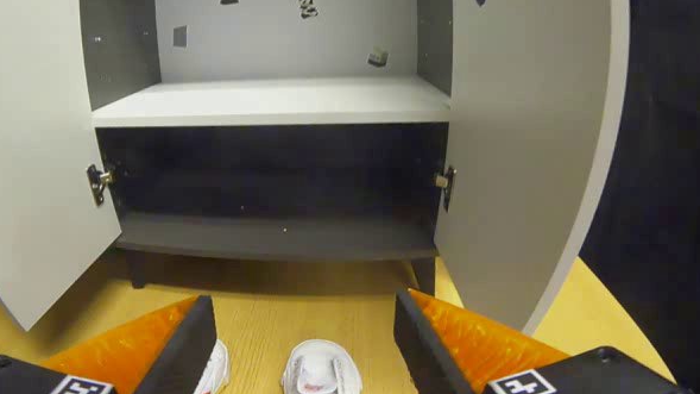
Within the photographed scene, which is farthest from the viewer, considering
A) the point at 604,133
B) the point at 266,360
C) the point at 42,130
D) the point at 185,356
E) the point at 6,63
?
the point at 266,360

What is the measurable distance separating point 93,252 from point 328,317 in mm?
346

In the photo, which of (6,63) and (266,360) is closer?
(6,63)

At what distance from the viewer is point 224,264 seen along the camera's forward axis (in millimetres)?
640

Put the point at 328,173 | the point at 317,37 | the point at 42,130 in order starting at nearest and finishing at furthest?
the point at 42,130 → the point at 317,37 → the point at 328,173

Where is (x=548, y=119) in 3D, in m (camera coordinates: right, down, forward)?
(0.137, -0.052, 0.227)

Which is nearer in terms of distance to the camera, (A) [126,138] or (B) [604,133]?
(B) [604,133]

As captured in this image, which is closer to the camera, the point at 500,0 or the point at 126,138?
the point at 500,0

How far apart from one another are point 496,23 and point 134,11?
1.860 ft

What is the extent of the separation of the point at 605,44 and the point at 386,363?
46.4 cm

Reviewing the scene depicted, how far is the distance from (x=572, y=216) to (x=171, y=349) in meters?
0.223

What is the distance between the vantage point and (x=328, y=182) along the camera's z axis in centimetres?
68.1

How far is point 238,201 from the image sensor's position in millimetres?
605

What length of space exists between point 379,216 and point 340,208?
0.064m

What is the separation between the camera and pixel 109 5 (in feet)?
1.331

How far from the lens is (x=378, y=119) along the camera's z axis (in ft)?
1.383

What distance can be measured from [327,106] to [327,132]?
0.296 m

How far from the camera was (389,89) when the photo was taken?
539 millimetres

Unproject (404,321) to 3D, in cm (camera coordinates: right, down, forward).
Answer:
(2.3, 5.8, 14.5)

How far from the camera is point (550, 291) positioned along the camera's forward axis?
0.235 meters

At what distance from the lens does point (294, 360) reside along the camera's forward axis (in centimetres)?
41.1

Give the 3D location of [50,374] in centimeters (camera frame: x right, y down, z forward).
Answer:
(-7.7, 6.3, 6.9)

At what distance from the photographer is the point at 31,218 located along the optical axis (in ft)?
0.955
